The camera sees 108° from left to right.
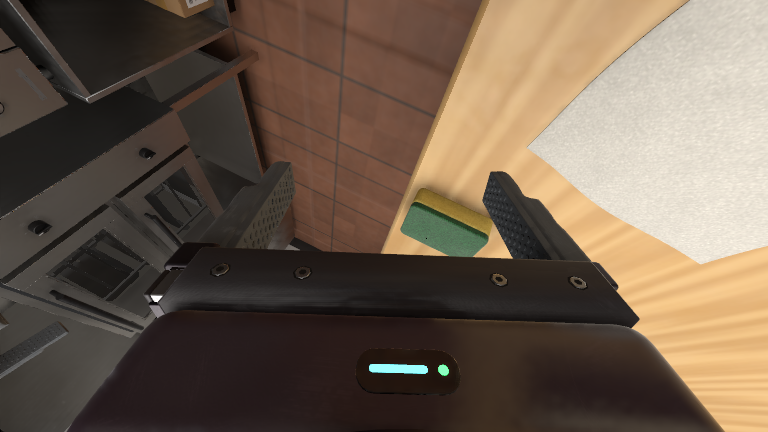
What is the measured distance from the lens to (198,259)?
0.073m

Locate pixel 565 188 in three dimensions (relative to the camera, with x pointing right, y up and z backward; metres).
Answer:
(0.167, 0.025, -0.258)

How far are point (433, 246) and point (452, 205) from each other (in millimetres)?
64

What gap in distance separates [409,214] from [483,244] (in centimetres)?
9.0

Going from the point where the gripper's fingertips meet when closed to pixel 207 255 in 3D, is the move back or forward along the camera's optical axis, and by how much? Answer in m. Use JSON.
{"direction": "back", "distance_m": 0.088}

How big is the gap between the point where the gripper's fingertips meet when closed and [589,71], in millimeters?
155

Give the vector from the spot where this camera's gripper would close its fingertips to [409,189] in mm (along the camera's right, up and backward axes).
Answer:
(28, 13, -184)

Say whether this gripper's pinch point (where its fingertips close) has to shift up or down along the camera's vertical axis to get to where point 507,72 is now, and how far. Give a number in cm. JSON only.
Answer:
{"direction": "up", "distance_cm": 8.6}

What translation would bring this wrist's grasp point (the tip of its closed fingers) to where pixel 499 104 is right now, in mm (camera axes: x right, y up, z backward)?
(89, 70, -64)

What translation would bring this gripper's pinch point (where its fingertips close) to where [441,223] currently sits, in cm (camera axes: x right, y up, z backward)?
(6.1, -2.8, -15.5)

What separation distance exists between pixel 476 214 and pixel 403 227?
8.9 cm

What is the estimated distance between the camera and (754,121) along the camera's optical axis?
17.1cm

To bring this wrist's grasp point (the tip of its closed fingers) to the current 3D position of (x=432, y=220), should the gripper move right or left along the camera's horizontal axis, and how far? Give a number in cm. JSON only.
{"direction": "right", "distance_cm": 5.1}

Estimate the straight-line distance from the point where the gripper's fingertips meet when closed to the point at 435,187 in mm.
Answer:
172

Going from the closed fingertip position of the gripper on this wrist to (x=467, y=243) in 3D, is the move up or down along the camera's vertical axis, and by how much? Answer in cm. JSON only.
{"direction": "down", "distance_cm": 5.2}

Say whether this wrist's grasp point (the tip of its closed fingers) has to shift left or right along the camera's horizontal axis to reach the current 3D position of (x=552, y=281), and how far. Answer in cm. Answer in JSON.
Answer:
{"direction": "right", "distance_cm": 4.0}

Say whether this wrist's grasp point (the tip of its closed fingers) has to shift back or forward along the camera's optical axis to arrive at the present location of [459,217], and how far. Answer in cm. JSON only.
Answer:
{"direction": "forward", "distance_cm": 15.3}

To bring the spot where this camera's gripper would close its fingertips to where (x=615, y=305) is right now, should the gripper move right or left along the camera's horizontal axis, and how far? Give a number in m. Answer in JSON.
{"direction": "right", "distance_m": 0.052}

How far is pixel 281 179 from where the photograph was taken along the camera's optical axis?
0.462 ft

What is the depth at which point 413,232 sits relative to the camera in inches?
13.91
